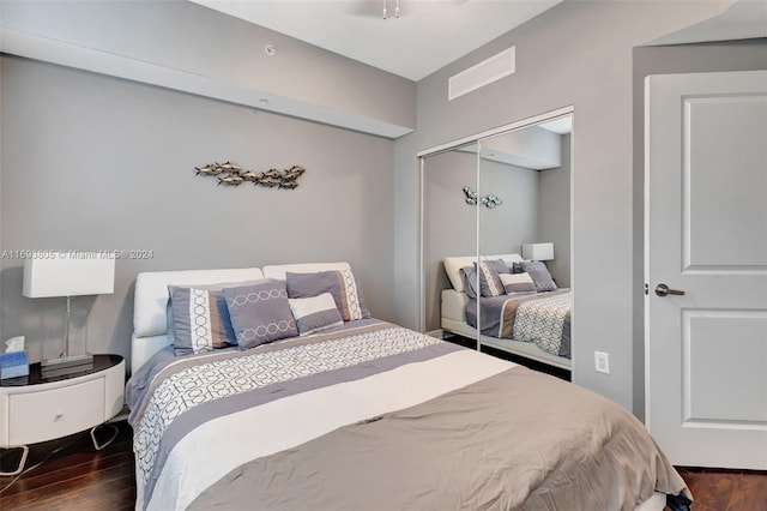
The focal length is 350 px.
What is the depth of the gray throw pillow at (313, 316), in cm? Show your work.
Endpoints: (294, 318), (337, 305)
Actual size ~ 30.7 cm
Size in the image = sqrt((337 - 294)**2 + (318 - 305)**2) = 45 px
Depth = focal length * actual size / size in the image = 350 * 30.7 / 45 = 238.8 cm
